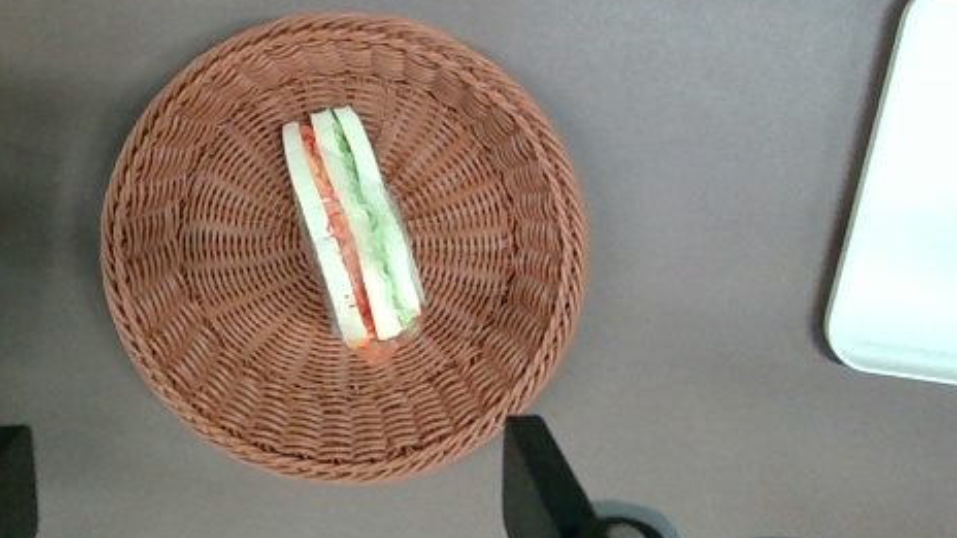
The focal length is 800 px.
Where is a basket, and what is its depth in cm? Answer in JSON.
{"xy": [211, 339], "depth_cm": 53.5}
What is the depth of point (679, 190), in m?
0.53
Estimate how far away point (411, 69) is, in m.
0.48
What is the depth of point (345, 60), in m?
0.49
